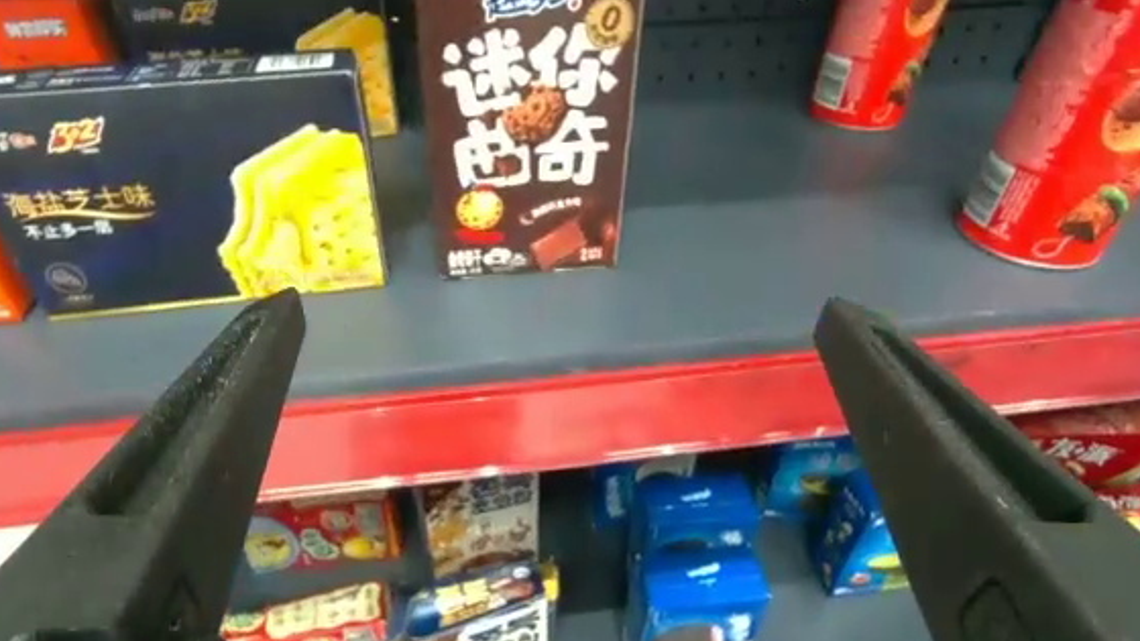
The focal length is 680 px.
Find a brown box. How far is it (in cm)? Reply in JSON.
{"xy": [528, 41], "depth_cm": 26.8}
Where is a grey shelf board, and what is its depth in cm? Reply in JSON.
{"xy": [788, 210], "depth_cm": 39.0}
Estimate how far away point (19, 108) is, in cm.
25.4
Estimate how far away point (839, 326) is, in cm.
11.4
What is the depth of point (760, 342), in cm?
30.1
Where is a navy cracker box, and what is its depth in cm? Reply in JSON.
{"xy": [169, 176], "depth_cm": 27.7}
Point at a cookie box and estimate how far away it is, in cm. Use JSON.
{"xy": [858, 560], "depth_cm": 60.0}
